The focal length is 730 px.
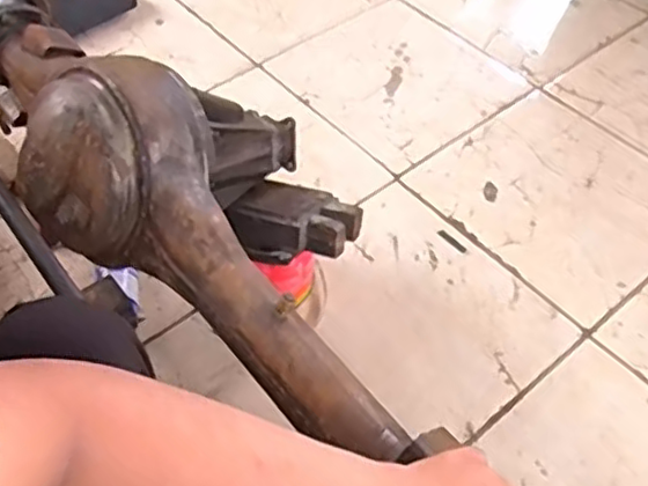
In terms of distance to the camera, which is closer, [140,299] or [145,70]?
[145,70]

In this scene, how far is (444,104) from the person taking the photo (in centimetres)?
136.2

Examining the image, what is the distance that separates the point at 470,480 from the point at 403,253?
2.134 ft

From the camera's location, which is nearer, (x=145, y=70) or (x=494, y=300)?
(x=145, y=70)

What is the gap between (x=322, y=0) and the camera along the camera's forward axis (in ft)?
4.89

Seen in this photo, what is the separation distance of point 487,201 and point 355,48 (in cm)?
42.5

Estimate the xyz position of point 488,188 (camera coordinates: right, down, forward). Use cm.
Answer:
(27.5, -9.4, 125.0)

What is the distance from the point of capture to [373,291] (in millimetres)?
1130

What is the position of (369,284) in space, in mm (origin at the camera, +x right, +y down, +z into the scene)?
(69, 62, 1136)

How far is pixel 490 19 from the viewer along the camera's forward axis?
1.51 meters

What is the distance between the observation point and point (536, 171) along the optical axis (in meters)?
1.28

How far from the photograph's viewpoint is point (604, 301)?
3.747 ft

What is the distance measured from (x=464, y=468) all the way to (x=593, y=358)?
1.995 feet

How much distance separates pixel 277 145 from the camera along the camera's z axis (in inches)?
38.38

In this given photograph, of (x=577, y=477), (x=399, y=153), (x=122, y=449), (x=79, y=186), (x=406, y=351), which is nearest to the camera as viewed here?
(x=122, y=449)

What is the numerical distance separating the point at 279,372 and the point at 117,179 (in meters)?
0.27

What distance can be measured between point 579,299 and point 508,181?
234 millimetres

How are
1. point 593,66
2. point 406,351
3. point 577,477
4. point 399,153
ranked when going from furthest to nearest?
point 593,66 → point 399,153 → point 406,351 → point 577,477

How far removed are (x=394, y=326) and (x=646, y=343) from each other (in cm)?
36.0

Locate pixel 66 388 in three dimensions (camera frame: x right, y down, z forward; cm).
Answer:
(-13.5, 7.6, 37.6)

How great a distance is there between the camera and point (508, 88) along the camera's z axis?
140.1cm

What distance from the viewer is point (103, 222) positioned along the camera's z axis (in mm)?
793

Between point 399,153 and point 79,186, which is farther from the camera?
point 399,153
